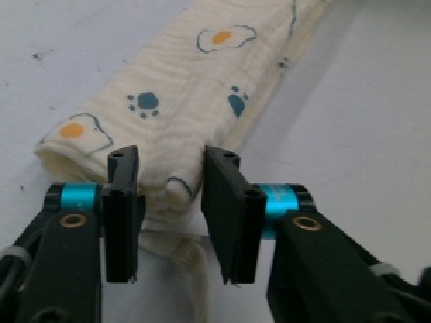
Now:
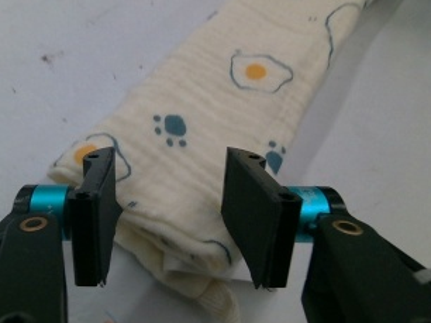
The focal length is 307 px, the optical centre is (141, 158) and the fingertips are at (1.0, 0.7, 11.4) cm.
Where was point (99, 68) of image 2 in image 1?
[85, 63]
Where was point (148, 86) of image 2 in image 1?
[123, 72]
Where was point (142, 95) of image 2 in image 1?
[118, 79]
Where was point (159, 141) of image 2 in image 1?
[134, 116]
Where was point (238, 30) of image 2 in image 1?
[204, 16]
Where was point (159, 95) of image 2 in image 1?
[133, 77]
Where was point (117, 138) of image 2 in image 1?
[97, 116]
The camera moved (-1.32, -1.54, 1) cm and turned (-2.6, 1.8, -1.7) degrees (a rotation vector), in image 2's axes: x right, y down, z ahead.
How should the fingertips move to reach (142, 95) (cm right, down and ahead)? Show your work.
Same point in image 1: (118, 79)
Lens distortion: small
Without the rotation = (118, 79) rotated by (2.6, -1.8, 1.7) degrees = (111, 63)
Disparity in y = 63 − 95 = -32 px
Pixels from centre = 63 − 158 = -95 px
Depth = (focal length × move down − pixels from centre × move ahead) ÷ disparity = (307 × (-1.54) − (-95) × 1) ÷ (-32) = (-472.78 − (-95)) ÷ (-32) = -377.78 ÷ (-32) = 11.8 cm
Right of the camera = (x − centre x) × depth ÷ focal length = (142 − 141) × 11.8 ÷ 307 = 0.0 cm
Down from the camera = (y − centre y) × depth ÷ focal length = (95 − 158) × 11.8 ÷ 307 = -2.4 cm
Offset = (right, down, depth) − fingertips = (0.0, -2.4, 11.8) − (1.0, 0.7, 11.4) = (-1.0, -3.1, 0.4) cm
If I closed now, would that point be between the fingertips? no
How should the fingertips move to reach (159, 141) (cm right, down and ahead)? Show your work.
Same point in image 1: (134, 116)
Lens distortion: small
Without the rotation = (134, 116) rotated by (2.6, -1.8, 1.7) degrees = (126, 101)
Disparity in y = 101 − 141 = -40 px
Pixels from centre = 101 − 158 = -57 px
Depth = (focal length × move down − pixels from centre × move ahead) ÷ disparity = (307 × (-1.54) − (-57) × 1) ÷ (-40) = (-472.78 − (-57)) ÷ (-40) = -415.78 ÷ (-40) = 10.4 cm
Right of the camera = (x − centre x) × depth ÷ focal length = (159 − 141) × 10.4 ÷ 307 = 0.6 cm
Down from the camera = (y − centre y) × depth ÷ focal length = (141 − 158) × 10.4 ÷ 307 = -0.6 cm
Offset = (right, down, depth) − fingertips = (0.6, -0.6, 10.4) − (1.0, 0.7, 11.4) = (-0.4, -1.3, -1.0) cm
If I closed now, would that point be between the fingertips? maybe
